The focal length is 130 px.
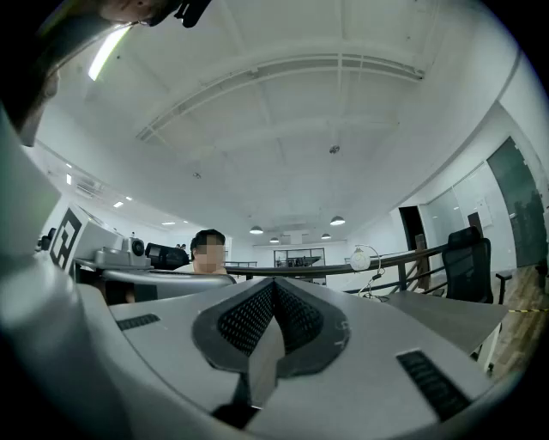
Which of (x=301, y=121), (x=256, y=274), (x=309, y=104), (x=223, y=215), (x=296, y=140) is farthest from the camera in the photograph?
(x=223, y=215)

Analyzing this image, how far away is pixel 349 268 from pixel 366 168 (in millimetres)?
3584

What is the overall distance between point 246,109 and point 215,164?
1683 mm

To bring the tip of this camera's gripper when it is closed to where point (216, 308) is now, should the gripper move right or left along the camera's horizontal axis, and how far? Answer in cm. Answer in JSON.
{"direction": "left", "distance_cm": 2.3}

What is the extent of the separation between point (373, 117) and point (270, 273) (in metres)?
3.372

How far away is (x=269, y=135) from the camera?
2547 mm

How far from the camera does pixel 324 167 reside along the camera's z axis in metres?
3.331

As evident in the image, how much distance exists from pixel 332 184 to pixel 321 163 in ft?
3.266

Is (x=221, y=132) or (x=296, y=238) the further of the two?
(x=296, y=238)

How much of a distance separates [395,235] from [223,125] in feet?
17.281

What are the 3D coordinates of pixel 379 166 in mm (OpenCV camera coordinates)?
(2801, -1308, 2784)

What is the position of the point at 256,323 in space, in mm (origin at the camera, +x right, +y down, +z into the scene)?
(-12, 76, 76)

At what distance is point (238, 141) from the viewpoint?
2.634 m

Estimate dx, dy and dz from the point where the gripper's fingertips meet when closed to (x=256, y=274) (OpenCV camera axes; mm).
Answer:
(-161, 486, 1008)

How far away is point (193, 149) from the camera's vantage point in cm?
264.6

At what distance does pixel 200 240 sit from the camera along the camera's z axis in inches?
26.09

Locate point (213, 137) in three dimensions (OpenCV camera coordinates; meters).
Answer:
(-1.363, -1.720, 2.481)

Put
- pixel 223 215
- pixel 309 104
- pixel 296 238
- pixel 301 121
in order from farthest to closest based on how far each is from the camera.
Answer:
pixel 296 238 > pixel 223 215 > pixel 301 121 > pixel 309 104

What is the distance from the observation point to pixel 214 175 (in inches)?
138.12

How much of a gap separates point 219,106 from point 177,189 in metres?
3.217

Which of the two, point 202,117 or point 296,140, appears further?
point 296,140

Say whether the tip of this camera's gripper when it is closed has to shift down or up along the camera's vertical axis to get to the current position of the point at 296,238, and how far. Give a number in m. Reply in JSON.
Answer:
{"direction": "down", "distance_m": 1.155}

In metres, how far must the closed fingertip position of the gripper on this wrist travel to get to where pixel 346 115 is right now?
3.132

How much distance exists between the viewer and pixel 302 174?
11.805 feet

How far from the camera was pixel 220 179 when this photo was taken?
143.88 inches

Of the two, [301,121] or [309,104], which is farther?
[301,121]

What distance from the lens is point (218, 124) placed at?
7.236 ft
